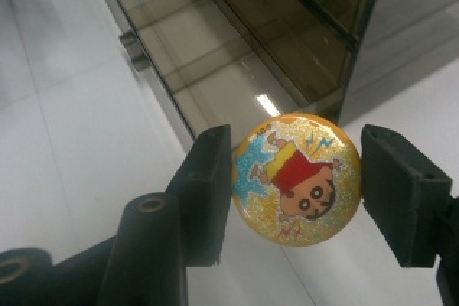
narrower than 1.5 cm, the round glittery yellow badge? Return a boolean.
false
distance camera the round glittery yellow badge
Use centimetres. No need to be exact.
about 9 cm
